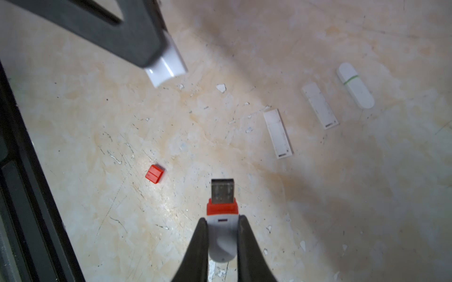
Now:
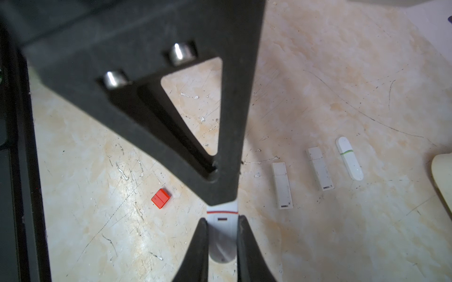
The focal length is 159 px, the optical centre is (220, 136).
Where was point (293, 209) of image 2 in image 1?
[294, 156]
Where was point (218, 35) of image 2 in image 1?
moved
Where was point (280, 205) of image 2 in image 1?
[277, 155]
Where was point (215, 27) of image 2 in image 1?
moved
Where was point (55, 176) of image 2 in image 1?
[58, 174]
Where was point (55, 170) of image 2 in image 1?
[56, 169]
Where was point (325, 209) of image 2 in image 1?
[331, 149]
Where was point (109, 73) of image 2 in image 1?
out of view
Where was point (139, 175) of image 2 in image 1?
[130, 157]
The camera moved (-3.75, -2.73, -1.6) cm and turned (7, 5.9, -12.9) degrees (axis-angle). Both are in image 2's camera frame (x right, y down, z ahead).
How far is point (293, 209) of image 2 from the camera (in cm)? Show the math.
Same point in image 1: (294, 156)
Lens distortion: small, but non-square pixels can throw off triangulation
Depth ≈ 21.1 cm
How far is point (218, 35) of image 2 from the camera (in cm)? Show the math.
Same point in image 1: it moved, so can't triangulate
Depth ≈ 4.1 cm
